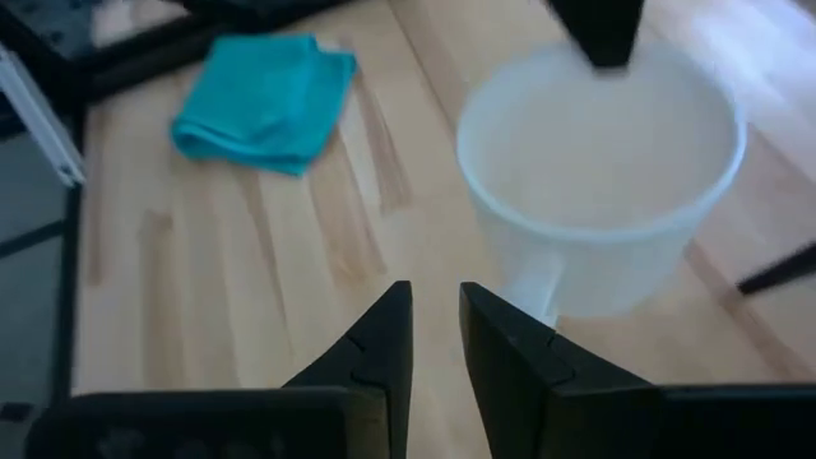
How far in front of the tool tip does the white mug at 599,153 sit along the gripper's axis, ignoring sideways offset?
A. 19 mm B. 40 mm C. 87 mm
C
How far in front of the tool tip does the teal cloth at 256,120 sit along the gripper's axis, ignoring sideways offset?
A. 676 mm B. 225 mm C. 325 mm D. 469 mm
C
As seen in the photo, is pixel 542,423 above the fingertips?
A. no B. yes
A
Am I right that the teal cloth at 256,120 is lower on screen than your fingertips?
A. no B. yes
A
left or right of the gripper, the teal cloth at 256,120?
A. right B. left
B
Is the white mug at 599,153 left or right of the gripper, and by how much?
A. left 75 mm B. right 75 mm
B
